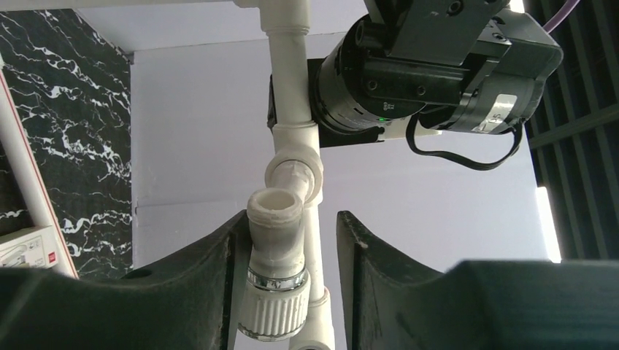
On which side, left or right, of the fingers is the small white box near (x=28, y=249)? Left
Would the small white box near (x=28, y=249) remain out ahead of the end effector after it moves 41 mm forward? Yes
